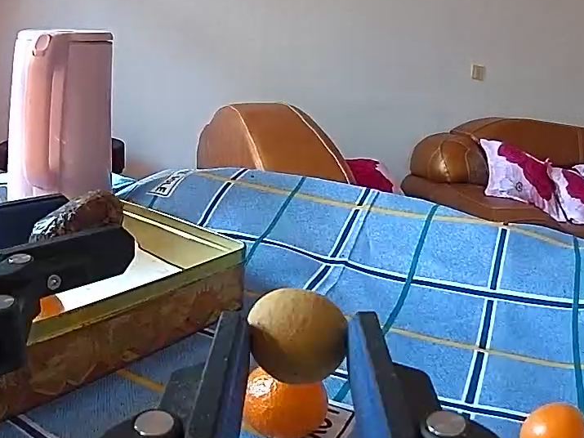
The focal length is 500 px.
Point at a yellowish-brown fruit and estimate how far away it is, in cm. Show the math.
Pixel: (298, 329)
Opposite edges: (297, 289), (297, 383)
Size in pixels = 383 - 289 = 94 px
Real size ~ 2.4 cm
Depth = focal length * real size / size in pixels = 500 * 2.4 / 94 = 12.8 cm
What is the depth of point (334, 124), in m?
2.764
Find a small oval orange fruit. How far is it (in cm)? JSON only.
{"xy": [553, 429], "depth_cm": 22.0}
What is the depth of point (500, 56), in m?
2.865
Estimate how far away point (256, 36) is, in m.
2.556
